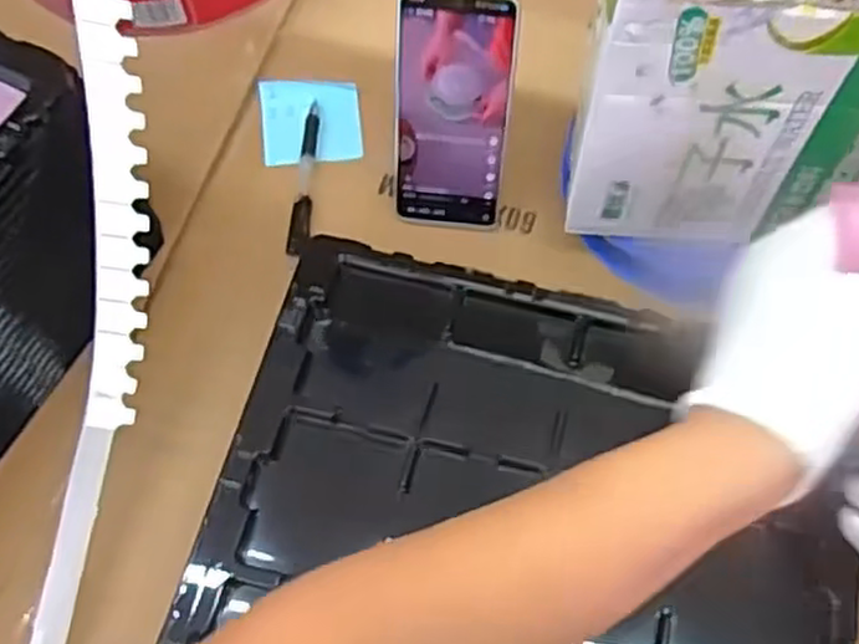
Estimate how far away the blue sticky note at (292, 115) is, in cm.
66.7
